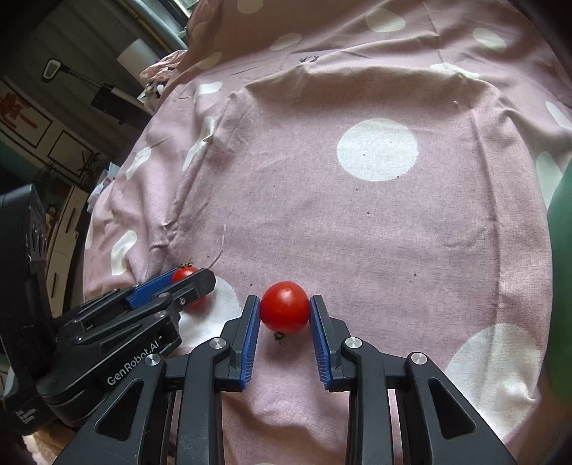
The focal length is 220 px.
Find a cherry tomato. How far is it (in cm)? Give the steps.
Location: (285, 306)
Opposite edges: (284, 281), (284, 334)
Size in pixels = 334 - 281 = 53 px
Actual size ≈ 2.9 cm
Distance = focal length · actual size / size in pixels = 220 · 2.9 / 53 = 12.0 cm
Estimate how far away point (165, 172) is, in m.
0.25
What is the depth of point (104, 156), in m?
1.51
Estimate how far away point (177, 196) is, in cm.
17.7
